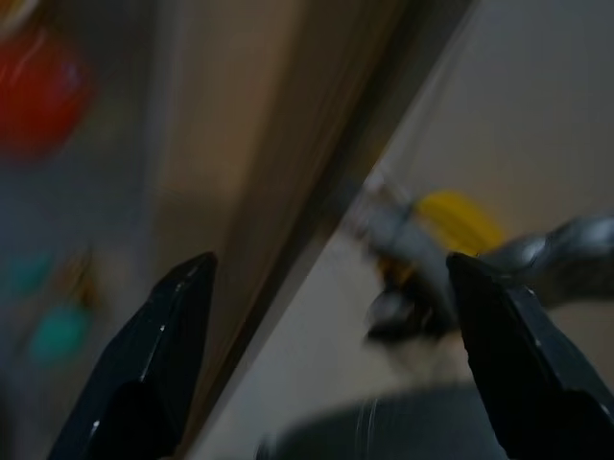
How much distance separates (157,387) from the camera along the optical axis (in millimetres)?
70

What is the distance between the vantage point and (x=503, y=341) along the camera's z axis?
81 millimetres

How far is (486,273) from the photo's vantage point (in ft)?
0.299

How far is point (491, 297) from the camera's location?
87 mm

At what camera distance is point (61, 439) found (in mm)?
60

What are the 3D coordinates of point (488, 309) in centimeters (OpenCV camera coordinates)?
(4.2, 1.8, 8.8)

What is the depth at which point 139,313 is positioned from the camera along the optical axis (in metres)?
0.082

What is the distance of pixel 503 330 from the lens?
0.266 ft

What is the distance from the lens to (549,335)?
7.4cm

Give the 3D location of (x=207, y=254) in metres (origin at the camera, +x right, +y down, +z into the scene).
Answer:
(-0.027, 0.007, 0.105)

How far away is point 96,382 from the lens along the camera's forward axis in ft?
0.217

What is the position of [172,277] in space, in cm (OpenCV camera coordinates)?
(-3.2, 1.1, 9.2)
